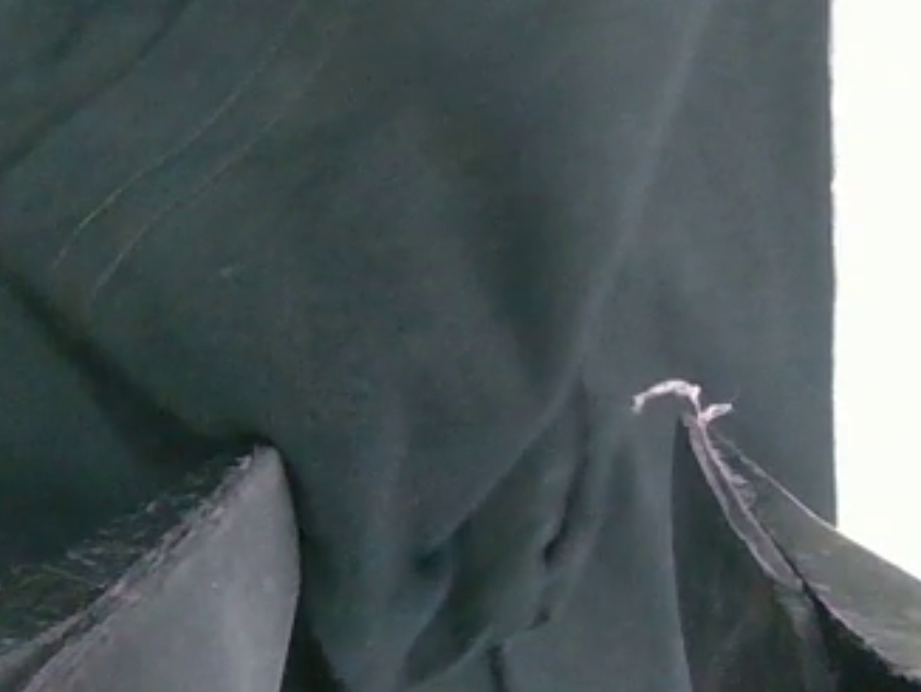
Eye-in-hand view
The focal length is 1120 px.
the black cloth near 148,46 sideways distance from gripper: left 4.7cm
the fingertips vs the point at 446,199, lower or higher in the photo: lower
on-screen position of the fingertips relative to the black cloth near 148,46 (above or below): below
